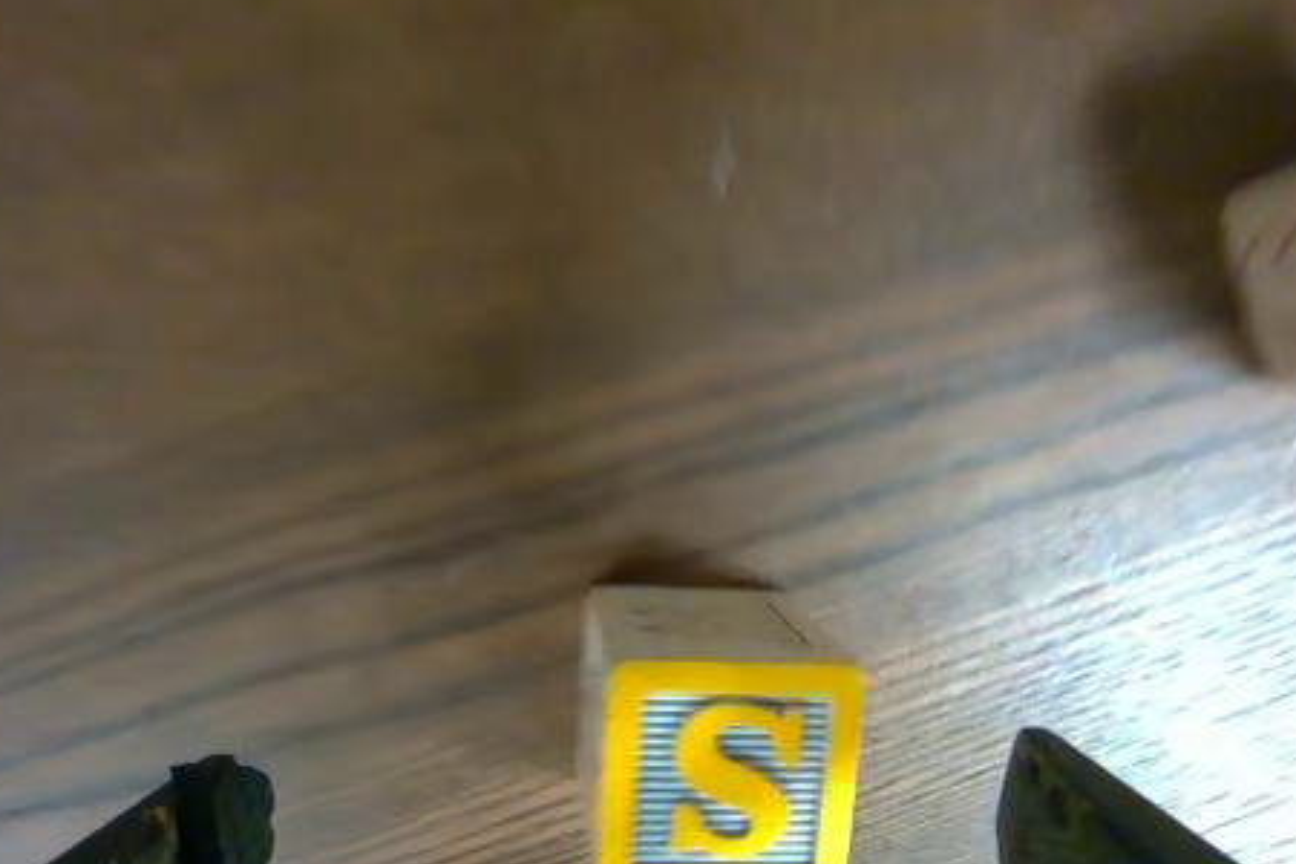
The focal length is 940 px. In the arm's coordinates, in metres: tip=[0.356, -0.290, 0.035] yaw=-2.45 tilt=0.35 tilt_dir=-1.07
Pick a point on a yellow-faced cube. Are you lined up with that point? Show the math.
Yellow-faced cube: pixel (721, 686)
Where the gripper would land: (588, 752)
Error right in the picture ≈ 0.016 m
Error up in the picture ≈ 0.008 m
Picture right, in the arm's axes = (cos(yaw), sin(yaw)) = (cos(-2.45), sin(-2.45)) = (-0.770, -0.638)
Picture up, in the arm's axes = (-sin(yaw), cos(yaw)) = (0.638, -0.770)
Move = error right × picture right + error up × picture up = 0.016 × (-0.770, -0.638) + 0.008 × (0.638, -0.770) = (-0.007, -0.016) m
Target = tip + move = (0.356, -0.290) + (-0.007, -0.016) = (0.349, -0.306) m
Distance to move = √((-0.007)² + (-0.016)²) = 0.017 m
Lined up (within 0.02 m)? 0.017 < 0.02, so yes
